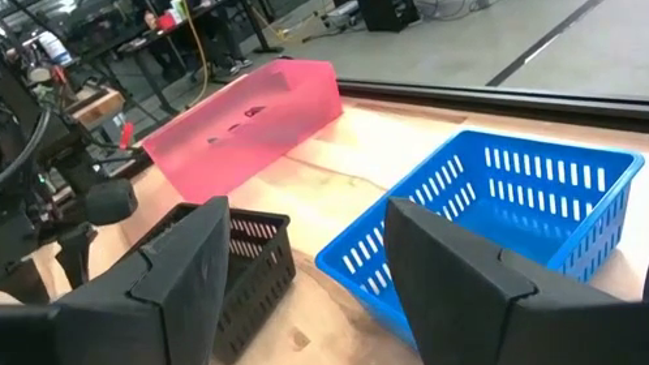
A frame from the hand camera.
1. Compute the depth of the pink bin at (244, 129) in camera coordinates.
It's 50.1cm away.
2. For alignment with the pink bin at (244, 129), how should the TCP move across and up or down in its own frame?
Move the gripper 4.6cm left and 10.2cm down.
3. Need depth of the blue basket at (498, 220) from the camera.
It's 29.4cm away.
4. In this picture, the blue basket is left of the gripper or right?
From what I can see, right.
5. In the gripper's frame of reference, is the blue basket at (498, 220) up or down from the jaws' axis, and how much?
Move 9.6cm down.
